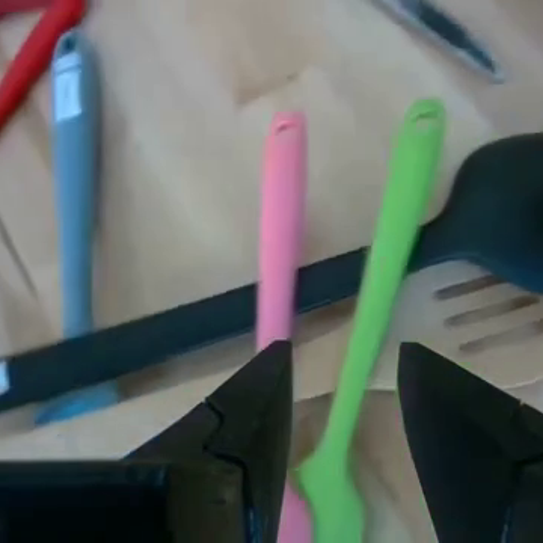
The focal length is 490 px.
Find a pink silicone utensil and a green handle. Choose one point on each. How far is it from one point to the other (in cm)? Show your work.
Pink silicone utensil: at (284, 172), depth ≈ 19.1 cm
Green handle: at (414, 163), depth ≈ 18.1 cm
Offset across the image ≈ 4.8 cm
Depth offset = 19.1 - 18.1 = 1.0 cm
Distance = sqrt(offset across the image^2 + depth offset^2) = sqrt(4.8^2 + 1.0^2) = 4.9 cm
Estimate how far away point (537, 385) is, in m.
0.193
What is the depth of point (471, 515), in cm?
7.2
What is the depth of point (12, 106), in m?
0.259
